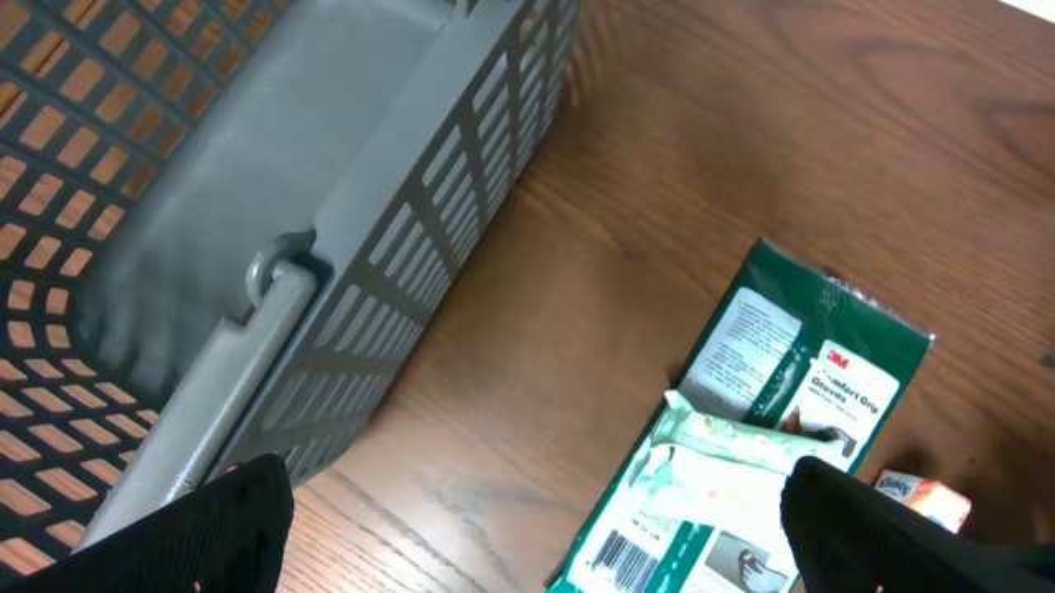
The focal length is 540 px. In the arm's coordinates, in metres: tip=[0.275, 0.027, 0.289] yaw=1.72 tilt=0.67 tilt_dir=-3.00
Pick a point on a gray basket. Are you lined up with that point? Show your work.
Gray basket: at (287, 213)
Going straight down, the gripper lands at: (529, 433)
Gap right in the picture: about -0.183 m
Gap up in the picture: about 0.160 m
Picture right, in the arm's axes = (cos(yaw), sin(yaw)) = (cos(1.72), sin(1.72)) = (-0.149, 0.989)
Picture up, in the arm's axes = (-sin(yaw), cos(yaw)) = (-0.989, -0.149)
Move = gap right * picture right + gap up * picture up = -0.183 * (-0.149, 0.989) + 0.160 * (-0.989, -0.149) = (-0.131, -0.205) m
New position = tip + move = (0.275, 0.027) + (-0.131, -0.205) = (0.144, -0.178) m
Length of the move = sqrt((-0.131)^2 + (-0.205)^2) = 0.243 m
Lined up (within 0.02 m)? 0.243 >= 0.02, so no
